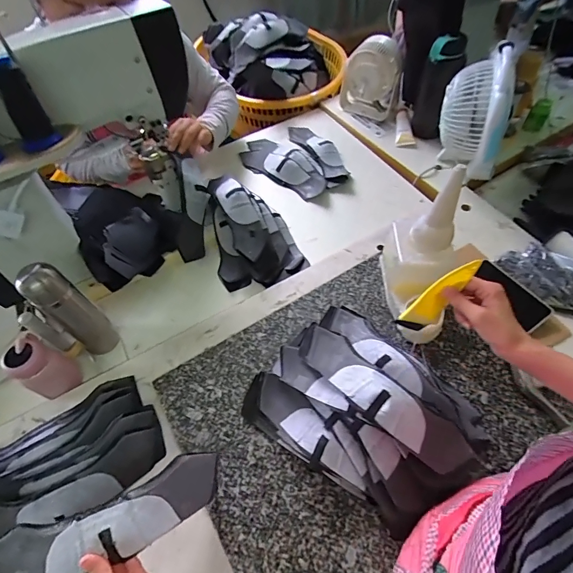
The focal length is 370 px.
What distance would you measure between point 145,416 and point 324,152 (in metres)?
0.815

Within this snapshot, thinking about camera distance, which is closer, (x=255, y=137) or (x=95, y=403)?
(x=95, y=403)

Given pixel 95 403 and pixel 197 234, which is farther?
pixel 197 234

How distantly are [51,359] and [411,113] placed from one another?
116.9 cm

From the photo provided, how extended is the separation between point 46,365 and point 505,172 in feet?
3.874

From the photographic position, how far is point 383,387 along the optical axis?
525mm

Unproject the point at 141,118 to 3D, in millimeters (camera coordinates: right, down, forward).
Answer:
(-275, -317, 699)

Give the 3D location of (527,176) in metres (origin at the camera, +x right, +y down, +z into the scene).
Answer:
(0.651, -0.298, 0.997)

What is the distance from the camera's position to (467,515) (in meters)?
0.452

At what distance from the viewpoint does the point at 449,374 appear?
663 millimetres

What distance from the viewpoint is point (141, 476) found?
0.606 meters

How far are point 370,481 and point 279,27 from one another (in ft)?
4.518

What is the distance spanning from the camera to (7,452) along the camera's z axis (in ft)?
1.990

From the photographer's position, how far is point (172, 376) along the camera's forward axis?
68.5 centimetres

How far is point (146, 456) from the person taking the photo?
61.6cm

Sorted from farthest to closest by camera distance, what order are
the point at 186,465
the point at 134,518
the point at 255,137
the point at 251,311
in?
1. the point at 255,137
2. the point at 251,311
3. the point at 186,465
4. the point at 134,518

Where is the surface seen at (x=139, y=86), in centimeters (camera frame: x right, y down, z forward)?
(-26.9, -36.7, 67.5)

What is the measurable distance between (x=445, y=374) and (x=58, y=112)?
2.906 feet

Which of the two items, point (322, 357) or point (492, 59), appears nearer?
point (322, 357)

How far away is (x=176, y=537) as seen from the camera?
56.0 centimetres

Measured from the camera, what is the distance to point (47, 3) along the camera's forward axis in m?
0.741

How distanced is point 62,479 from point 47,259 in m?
0.437

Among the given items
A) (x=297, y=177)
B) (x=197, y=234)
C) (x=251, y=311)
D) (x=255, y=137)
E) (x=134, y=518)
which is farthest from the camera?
(x=255, y=137)
